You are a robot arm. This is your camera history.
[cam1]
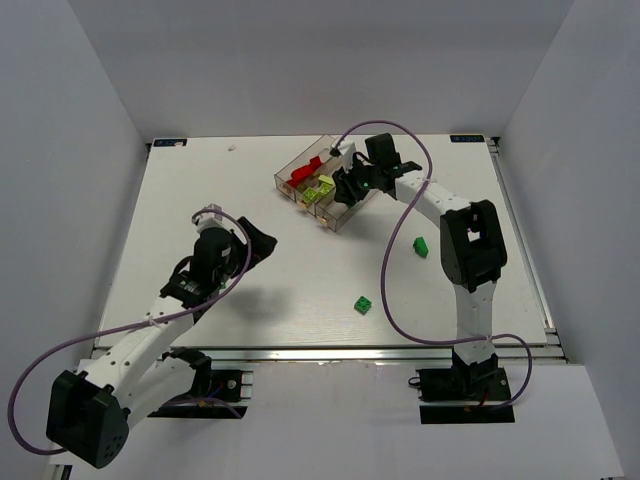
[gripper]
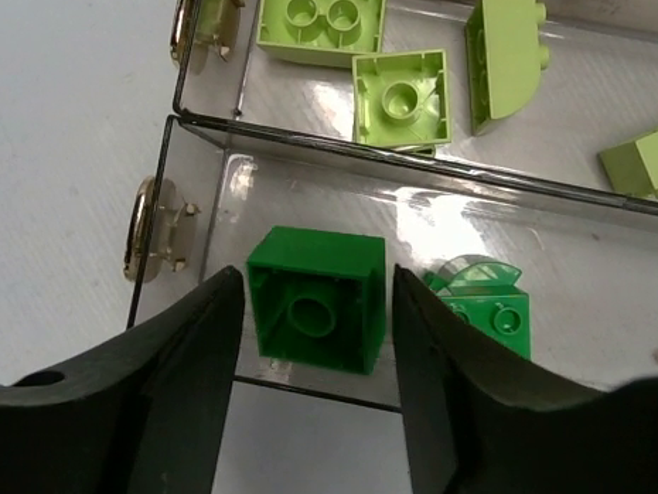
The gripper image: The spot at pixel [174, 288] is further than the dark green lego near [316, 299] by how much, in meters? 0.056 metres.
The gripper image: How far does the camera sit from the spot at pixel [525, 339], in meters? 0.178 metres.
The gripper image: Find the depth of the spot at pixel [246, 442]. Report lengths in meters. 0.239 metres.
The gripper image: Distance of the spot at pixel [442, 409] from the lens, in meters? 0.080 metres.
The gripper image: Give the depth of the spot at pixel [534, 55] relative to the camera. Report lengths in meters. 0.193 metres.
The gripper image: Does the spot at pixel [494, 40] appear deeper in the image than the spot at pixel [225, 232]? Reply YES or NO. NO.
